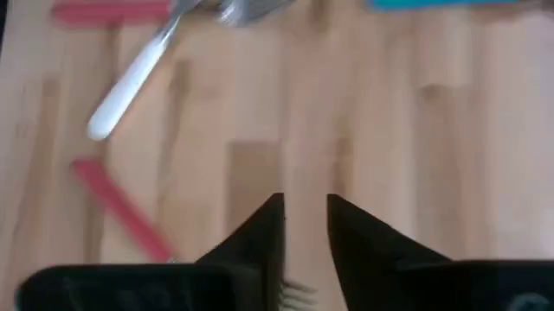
At what distance from the camera does the red fork seen at (121, 212) appear?
Answer: ~19.9 cm
What distance separates the white fork seen at (129, 82) from the camera?
Answer: ~20.6 cm
I'd like to know which is nearer the camera: pixel (535, 291) or pixel (243, 187).
Answer: Pixel (535, 291)
Length of the straight line joining the white fork seen at (129, 82) and pixel (428, 172)?
Answer: ~22.6 cm
Would you say pixel (381, 238) is behind pixel (198, 27), depth-wise, from the camera's view? Return a boolean.
Answer: False
How far is it from the red fork seen at (121, 212) over to pixel (535, 291)?
Answer: ~22.1 cm
From the camera, how far is pixel (428, 172)?
Answer: ~19.8 cm
What is the Euclidean distance between pixel (198, 27) and pixel (381, 238)?
Answer: ~21.0 cm
